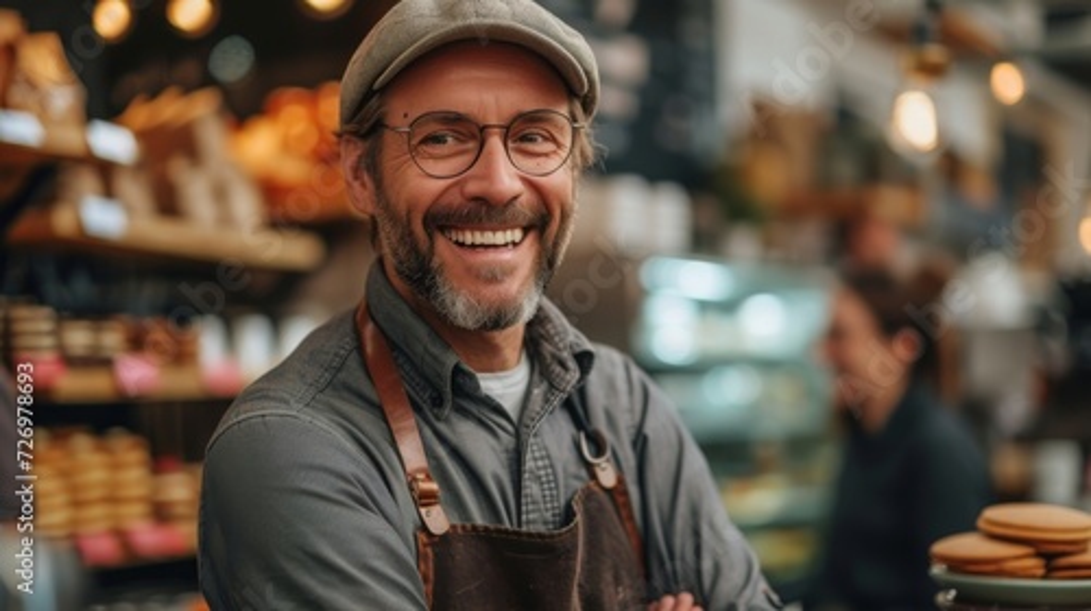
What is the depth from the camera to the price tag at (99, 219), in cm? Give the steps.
Opposite edges: (79, 216), (128, 216)
Actual size across the line of sight ≈ 13.7 cm
Size in the image = 128 - 79 = 49 px
Focal length ≈ 1290 px
Depth = focal length · actual size / size in the image = 1290 · 13.7 / 49 = 360.7 cm
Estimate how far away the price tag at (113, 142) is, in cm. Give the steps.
Opposite edges: (86, 135), (139, 149)
Actual size across the line of sight ≈ 14.7 cm
Size in the image = √((139 - 86)² + (149 - 135)²) = 55 px
Depth = focal length · actual size / size in the image = 1290 · 14.7 / 55 = 344.8 cm
